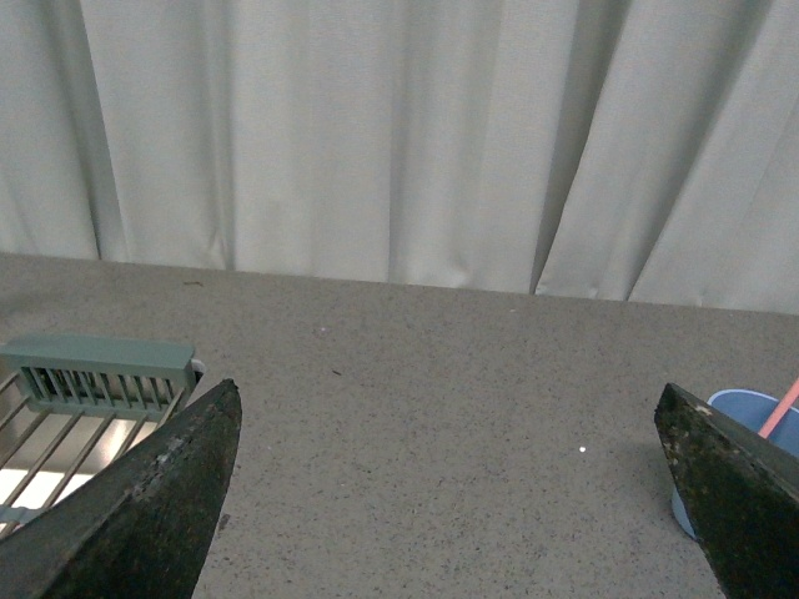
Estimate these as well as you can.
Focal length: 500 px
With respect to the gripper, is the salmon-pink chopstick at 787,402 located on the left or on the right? Right
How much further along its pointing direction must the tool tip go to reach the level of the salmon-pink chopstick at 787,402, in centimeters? 18.8 cm
